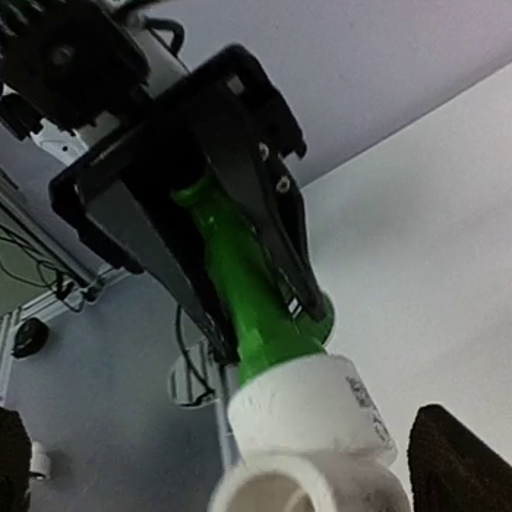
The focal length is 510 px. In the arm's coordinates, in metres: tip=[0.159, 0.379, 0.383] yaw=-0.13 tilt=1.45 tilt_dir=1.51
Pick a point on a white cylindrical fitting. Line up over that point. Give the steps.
White cylindrical fitting: at (310, 403)
Spot straight below the gripper: (255, 454)
Error right in the picture ≈ 0.012 m
Error up in the picture ≈ 0.013 m
Picture right, in the arm's axes = (cos(yaw), sin(yaw)) = (cos(-0.13), sin(-0.13)) = (0.992, -0.130)
Picture up, in the arm's axes = (-sin(yaw), cos(yaw)) = (0.130, 0.992)
Move = error right × picture right + error up × picture up = 0.012 × (0.992, -0.130) + 0.013 × (0.130, 0.992) = (0.014, 0.011) m
Goal = tip + move = (0.159, 0.379) + (0.014, 0.011) = (0.173, 0.390) m
Length of the move = √(0.014² + 0.011²) = 0.018 m
Lined up before moving (within 0.02 m)? 0.018 < 0.02, so yes
